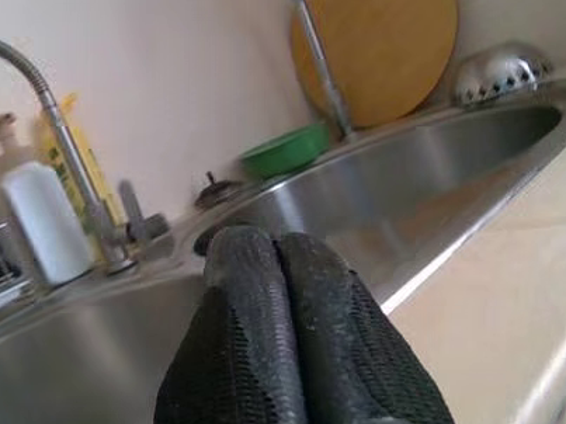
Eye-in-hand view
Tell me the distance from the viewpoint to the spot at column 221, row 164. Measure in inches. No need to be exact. ~32 inches
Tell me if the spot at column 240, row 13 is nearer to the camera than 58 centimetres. no
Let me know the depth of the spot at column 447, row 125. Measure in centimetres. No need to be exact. ~72 centimetres
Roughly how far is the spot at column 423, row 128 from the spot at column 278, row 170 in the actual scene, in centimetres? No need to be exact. ~19 centimetres
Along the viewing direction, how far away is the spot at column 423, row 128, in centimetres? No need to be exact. ~73 centimetres
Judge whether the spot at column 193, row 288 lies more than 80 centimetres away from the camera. no
